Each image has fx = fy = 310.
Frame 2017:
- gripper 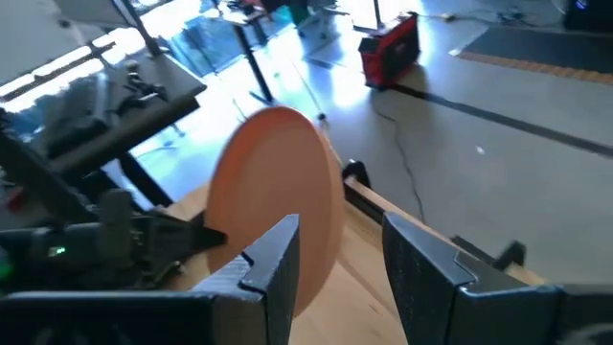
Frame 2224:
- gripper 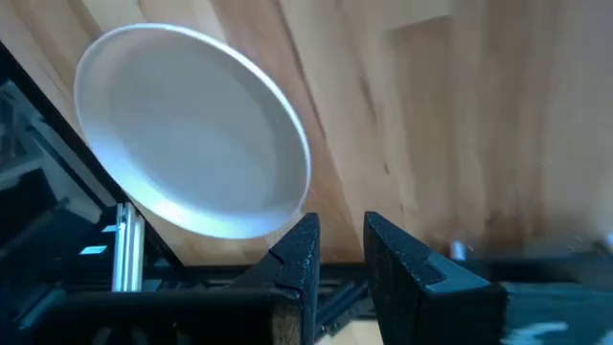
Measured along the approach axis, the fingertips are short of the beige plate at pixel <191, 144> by 15.9 cm.
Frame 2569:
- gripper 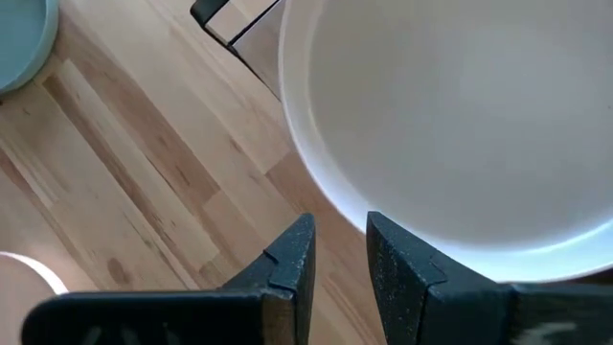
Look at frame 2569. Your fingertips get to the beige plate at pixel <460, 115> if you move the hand 6.2 cm to the right, 2.9 cm up and 5.7 cm forward.
